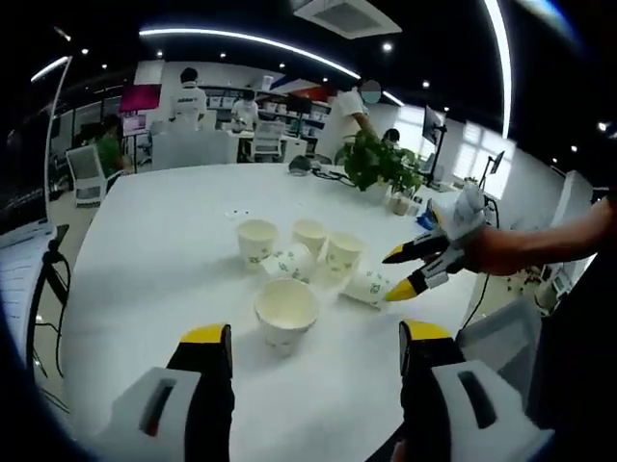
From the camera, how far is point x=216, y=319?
The depth is 26.7 centimetres.
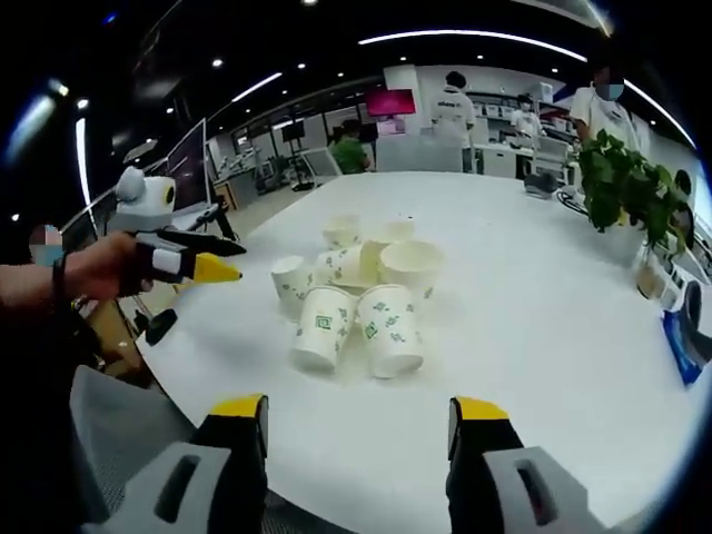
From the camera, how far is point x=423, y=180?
The depth is 87.8 centimetres.
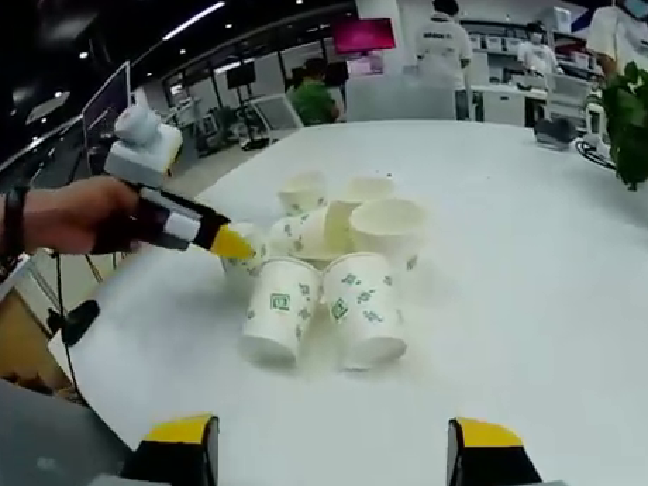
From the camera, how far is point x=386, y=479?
The depth is 15.4 centimetres.
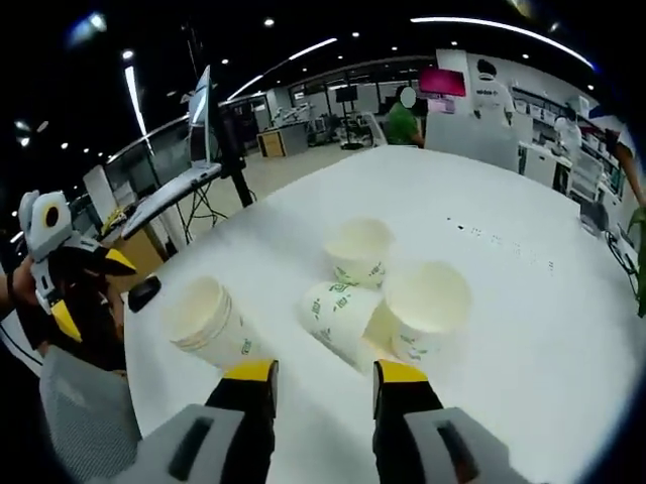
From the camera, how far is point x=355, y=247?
The depth is 21.3 centimetres.
